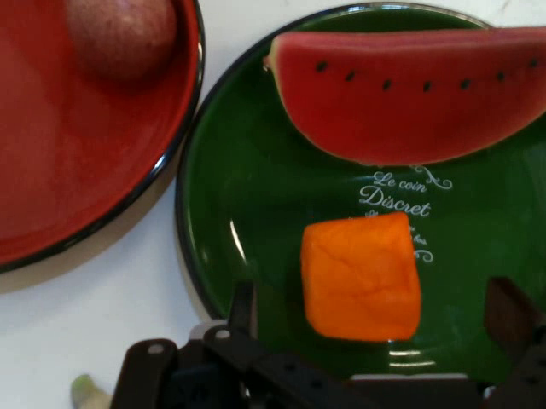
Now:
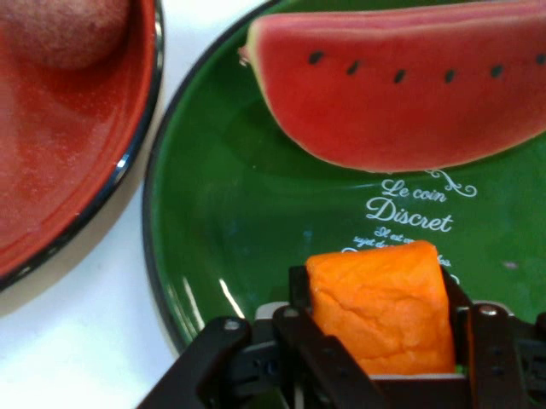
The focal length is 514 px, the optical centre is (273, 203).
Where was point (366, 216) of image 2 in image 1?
[359, 200]
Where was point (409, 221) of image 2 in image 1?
[394, 206]
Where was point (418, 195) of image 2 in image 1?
[403, 185]
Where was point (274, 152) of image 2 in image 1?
[287, 150]
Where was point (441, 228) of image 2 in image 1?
[420, 213]
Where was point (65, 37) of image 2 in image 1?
[127, 52]
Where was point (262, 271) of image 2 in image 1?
[275, 243]
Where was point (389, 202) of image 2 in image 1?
[378, 190]
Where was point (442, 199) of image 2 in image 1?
[423, 190]
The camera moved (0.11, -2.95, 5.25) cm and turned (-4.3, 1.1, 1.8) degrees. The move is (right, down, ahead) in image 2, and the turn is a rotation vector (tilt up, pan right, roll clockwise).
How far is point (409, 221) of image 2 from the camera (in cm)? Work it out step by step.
Match in image 1: (394, 206)
Lens distortion: small
With the camera's turn undone = (394, 206) rotated by (4.3, -1.1, -1.8) degrees = (383, 164)
Parallax in y = 164 - 221 = -57 px
Pixels from centre = 164 - 203 = -39 px
Depth = (focal length * move down - pixels from centre * move ahead) / parallax = (514 * (-2.95) - (-39) * 5.25) / (-57) = (-1516.3 - (-204.75)) / (-57) = -1311.55 / (-57) = 23.0 cm
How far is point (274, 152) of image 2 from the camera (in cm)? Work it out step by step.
Match in image 1: (287, 150)
Lens distortion: small
With the camera's turn undone = (287, 150) rotated by (4.3, -1.1, -1.8) degrees = (275, 110)
Parallax in y = 110 - 152 = -42 px
Pixels from centre = 110 - 203 = -93 px
Depth = (focal length * move down - pixels from centre * move ahead) / parallax = (514 * (-2.95) - (-93) * 5.25) / (-42) = (-1516.3 - (-488.25)) / (-42) = -1028.05 / (-42) = 24.5 cm
